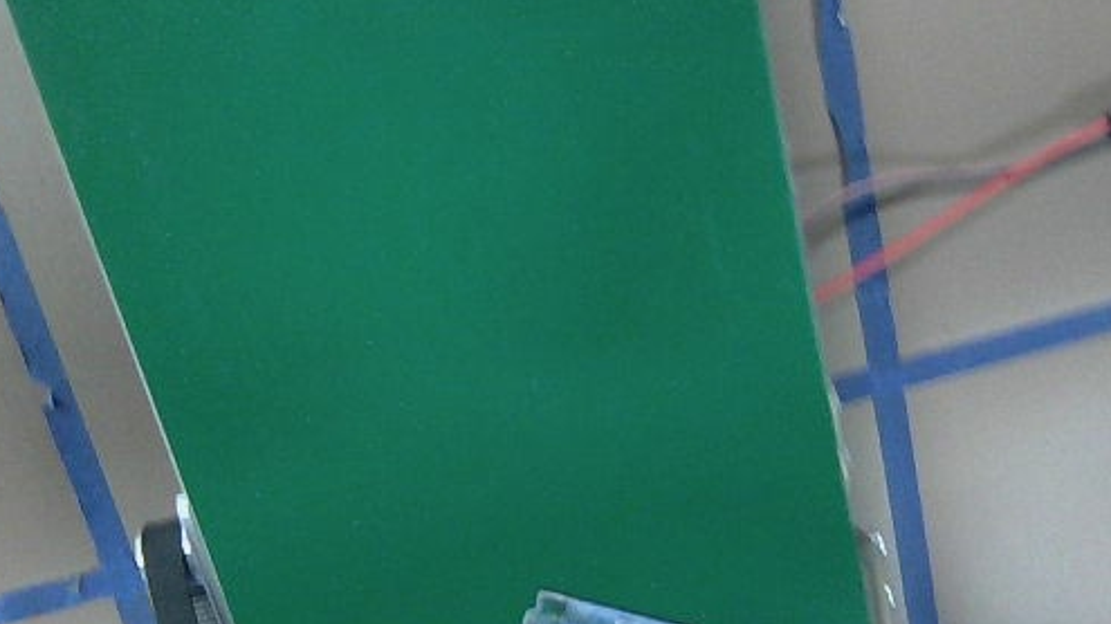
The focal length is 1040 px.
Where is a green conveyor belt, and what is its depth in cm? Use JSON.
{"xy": [420, 144], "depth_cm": 22.3}
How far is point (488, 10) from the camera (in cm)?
21.7
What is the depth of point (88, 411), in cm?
30.2
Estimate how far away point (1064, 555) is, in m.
0.34
